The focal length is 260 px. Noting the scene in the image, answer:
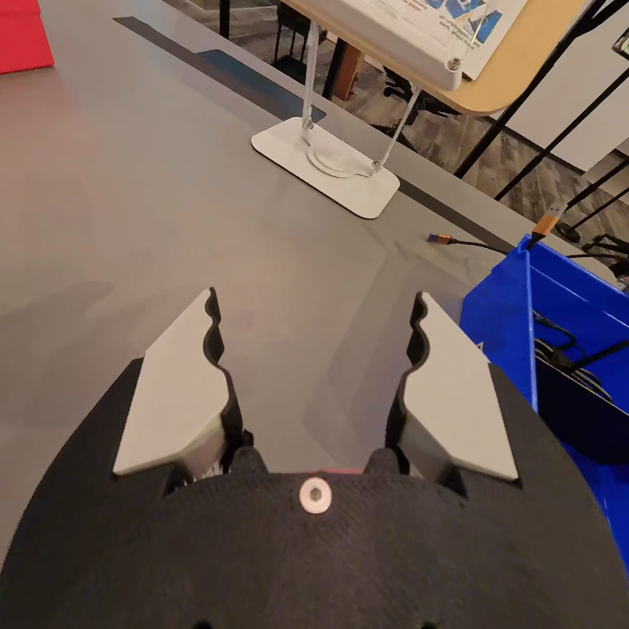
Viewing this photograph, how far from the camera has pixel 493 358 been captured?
0.234 meters

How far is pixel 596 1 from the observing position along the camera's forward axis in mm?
1117

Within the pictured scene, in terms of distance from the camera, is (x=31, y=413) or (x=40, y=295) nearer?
(x=31, y=413)

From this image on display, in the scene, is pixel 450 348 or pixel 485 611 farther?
pixel 450 348

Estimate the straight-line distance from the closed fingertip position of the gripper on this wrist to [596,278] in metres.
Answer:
0.339

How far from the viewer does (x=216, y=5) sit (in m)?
2.556

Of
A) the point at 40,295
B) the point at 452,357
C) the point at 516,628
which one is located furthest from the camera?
the point at 40,295

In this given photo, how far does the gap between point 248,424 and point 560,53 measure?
2087 mm

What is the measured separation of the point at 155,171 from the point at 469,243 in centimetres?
43.8

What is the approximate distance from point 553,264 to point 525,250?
0.057m

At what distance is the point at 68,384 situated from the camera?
7.23 inches

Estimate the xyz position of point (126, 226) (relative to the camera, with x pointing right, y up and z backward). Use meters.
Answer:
(-0.186, 0.087, -0.262)

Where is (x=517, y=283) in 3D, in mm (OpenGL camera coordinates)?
(197, 30, -256)

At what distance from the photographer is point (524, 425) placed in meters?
0.067

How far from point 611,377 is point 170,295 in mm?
514

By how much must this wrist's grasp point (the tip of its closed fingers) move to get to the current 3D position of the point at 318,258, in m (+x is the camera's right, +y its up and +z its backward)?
(0.005, 0.053, -0.168)

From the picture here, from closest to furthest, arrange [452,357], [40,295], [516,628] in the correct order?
1. [516,628]
2. [452,357]
3. [40,295]

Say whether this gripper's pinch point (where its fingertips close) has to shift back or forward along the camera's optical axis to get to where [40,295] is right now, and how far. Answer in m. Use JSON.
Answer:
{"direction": "forward", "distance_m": 0.054}

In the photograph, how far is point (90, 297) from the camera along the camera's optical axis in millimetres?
217

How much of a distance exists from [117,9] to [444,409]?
81.7 centimetres

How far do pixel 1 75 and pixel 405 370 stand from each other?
57.6cm

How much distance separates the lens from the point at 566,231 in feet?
7.793

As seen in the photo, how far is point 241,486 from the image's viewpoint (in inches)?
2.00

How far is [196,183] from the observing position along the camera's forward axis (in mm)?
322

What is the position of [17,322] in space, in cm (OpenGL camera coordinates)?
(-21.7, -0.6, -19.3)

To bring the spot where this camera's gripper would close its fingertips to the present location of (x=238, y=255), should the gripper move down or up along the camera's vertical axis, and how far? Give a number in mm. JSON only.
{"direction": "up", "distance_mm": 49}
